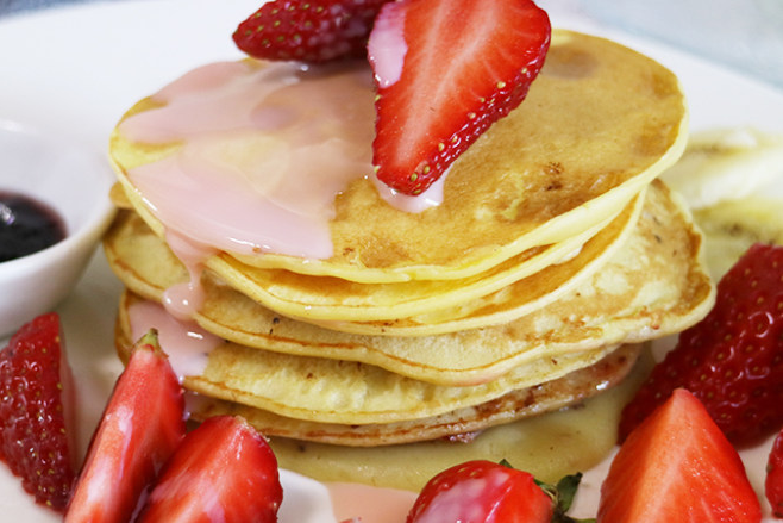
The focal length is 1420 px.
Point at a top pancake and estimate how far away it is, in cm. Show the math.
Position in the image: (501, 174)
Edges: (158, 231), (682, 117)
Size in pixels = sqrt((682 - 158)^2 + (231 - 117)^2) = 536 px
Actual size: about 9.1 cm
Depth = focal length * actual size / size in pixels = 1420 * 9.1 / 536 = 24.1 cm
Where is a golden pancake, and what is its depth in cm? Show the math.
Position in the image: (489, 350)
Edges: (132, 288), (708, 298)
Size in pixels = sqrt((708 - 132)^2 + (298 - 288)^2) = 576 px
Actual size: about 10.2 cm
Depth = focal length * actual size / size in pixels = 1420 * 10.2 / 576 = 25.1 cm
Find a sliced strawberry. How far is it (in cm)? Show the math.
Position in the image: (31, 411)
Edges: (24, 325), (38, 502)
Size in pixels = sqrt((38 - 24)^2 + (502 - 325)^2) = 178 px
Actual size: about 3.1 cm
Depth = focal length * actual size / size in pixels = 1420 * 3.1 / 178 = 24.7 cm
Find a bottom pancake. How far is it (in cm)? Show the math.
Position in the image: (456, 435)
Edges: (124, 356), (616, 417)
Size in pixels = sqrt((616 - 124)^2 + (417 - 356)^2) = 496 px
Actual size: about 8.9 cm
Depth = focal length * actual size / size in pixels = 1420 * 8.9 / 496 = 25.5 cm
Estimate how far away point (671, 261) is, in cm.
26.7
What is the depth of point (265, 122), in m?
0.258
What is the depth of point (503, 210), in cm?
23.7
